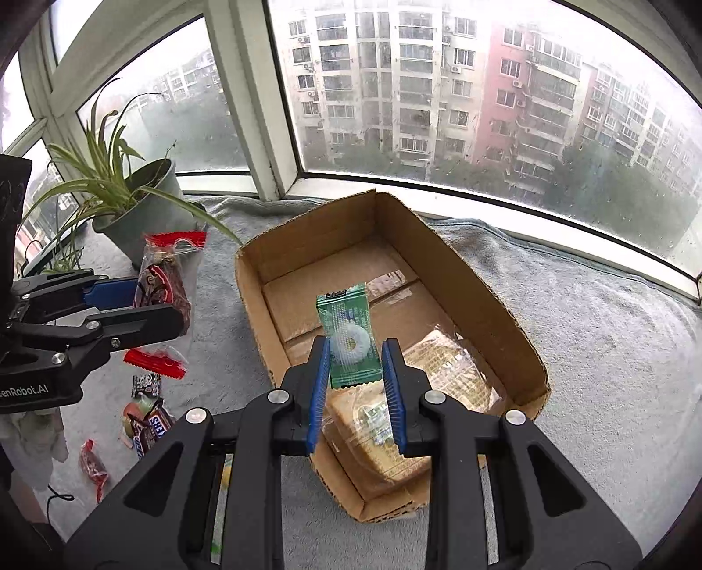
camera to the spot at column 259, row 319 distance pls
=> 21.9 cm
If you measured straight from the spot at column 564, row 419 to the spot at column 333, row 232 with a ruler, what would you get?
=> 31.3 cm
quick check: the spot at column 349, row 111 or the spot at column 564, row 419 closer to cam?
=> the spot at column 564, row 419
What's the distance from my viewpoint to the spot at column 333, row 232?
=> 28.8 cm
